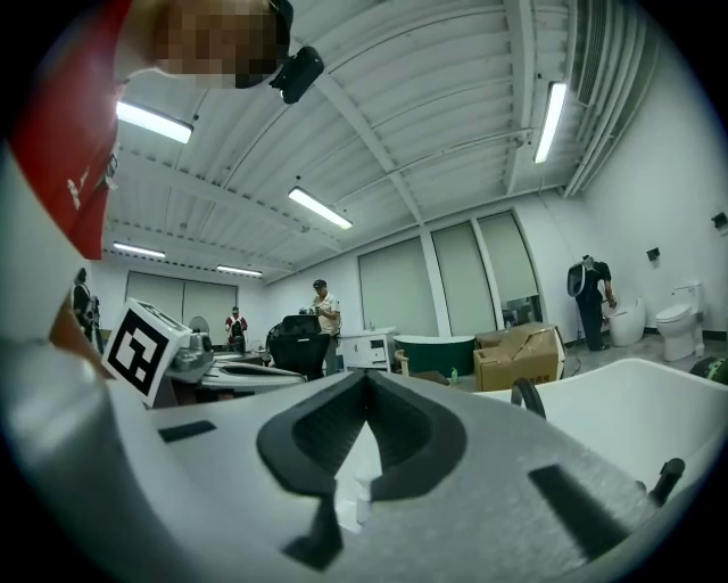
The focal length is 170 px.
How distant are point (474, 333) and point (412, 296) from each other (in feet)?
4.476

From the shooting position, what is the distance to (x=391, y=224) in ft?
11.282

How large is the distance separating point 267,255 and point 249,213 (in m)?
2.180

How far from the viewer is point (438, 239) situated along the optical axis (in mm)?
3236

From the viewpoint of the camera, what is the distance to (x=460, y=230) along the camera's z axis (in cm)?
302.2

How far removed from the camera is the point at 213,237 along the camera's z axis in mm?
2862

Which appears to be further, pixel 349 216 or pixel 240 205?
pixel 349 216

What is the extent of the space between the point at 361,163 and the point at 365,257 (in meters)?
2.286

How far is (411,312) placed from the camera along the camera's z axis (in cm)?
334.9

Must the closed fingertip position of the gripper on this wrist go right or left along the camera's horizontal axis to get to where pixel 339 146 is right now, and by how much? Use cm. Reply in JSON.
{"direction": "left", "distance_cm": 28.9}

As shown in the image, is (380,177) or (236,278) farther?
(236,278)

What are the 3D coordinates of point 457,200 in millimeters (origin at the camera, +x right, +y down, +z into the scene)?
(1715, -1610, 2762)

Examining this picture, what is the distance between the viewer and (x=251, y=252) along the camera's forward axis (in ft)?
12.640

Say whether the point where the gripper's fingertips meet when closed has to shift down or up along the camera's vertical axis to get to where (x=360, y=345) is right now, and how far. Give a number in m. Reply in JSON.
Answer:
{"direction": "down", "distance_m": 1.039}

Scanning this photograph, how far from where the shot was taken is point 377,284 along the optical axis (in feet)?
12.475

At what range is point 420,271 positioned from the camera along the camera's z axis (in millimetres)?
3343

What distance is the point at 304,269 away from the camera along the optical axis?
4871 mm

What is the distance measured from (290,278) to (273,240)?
1.794m

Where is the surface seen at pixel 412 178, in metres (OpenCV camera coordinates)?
(0.701, -1.634, 2.259)

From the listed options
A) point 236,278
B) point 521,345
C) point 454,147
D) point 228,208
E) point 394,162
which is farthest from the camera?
point 236,278

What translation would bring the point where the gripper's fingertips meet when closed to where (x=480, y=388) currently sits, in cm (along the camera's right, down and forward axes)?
(112.3, 92.6, 123.0)

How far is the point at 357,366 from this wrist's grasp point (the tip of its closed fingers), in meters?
3.341

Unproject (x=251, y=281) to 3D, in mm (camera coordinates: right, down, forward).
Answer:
(-3857, -204, 5226)

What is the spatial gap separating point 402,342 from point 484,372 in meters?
1.414

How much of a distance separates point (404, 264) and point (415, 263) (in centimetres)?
24.5

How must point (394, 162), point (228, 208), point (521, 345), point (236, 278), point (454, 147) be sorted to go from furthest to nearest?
1. point (236, 278)
2. point (228, 208)
3. point (394, 162)
4. point (454, 147)
5. point (521, 345)

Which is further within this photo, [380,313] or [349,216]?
[380,313]
